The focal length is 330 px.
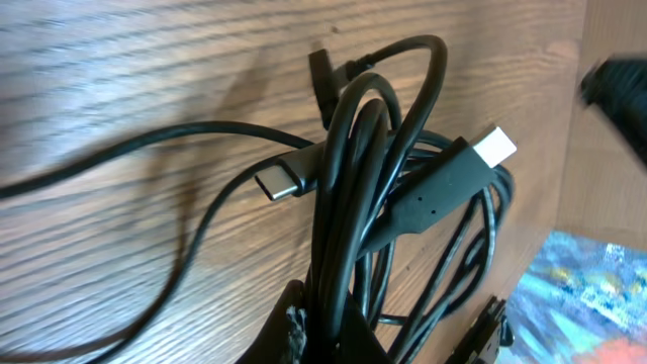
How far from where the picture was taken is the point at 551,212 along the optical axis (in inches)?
29.26

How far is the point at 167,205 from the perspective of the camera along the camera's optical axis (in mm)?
144

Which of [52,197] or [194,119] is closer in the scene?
[52,197]

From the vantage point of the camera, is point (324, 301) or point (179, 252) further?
point (179, 252)

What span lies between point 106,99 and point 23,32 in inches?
1.11

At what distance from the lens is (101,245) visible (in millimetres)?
129

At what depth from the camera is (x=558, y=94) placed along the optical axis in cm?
59.0

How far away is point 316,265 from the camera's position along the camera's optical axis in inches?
3.23

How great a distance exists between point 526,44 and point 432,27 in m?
0.245

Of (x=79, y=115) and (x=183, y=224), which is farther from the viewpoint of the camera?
(x=183, y=224)

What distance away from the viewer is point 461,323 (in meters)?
0.441

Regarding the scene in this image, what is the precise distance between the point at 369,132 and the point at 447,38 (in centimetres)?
24.6

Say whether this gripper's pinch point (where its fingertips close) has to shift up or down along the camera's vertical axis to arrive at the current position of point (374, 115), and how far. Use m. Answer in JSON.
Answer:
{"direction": "up", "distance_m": 0.052}

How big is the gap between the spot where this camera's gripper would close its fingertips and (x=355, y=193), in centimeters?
3.5

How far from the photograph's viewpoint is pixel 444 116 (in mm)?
306

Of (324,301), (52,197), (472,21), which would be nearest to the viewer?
(324,301)

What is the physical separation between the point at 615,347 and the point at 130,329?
3.694 ft

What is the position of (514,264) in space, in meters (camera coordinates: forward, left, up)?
(0.589, -0.342, -0.148)

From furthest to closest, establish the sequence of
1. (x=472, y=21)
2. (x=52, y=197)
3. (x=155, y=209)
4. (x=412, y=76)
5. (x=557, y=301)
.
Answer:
(x=557, y=301), (x=472, y=21), (x=412, y=76), (x=155, y=209), (x=52, y=197)

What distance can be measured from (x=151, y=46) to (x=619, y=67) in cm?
23.9

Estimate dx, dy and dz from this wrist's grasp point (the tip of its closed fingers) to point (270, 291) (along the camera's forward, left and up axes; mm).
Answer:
(99, 31, -31)

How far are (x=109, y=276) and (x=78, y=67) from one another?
0.265 ft

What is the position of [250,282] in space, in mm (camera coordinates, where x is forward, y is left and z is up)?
(183, 41, -56)

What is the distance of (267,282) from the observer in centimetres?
19.1

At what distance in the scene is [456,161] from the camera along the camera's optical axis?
10.3 cm

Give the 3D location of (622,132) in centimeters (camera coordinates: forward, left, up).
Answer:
(20.0, -18.3, 3.0)

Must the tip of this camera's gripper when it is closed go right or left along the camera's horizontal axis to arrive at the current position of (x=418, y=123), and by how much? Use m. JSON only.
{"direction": "right", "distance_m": 0.027}
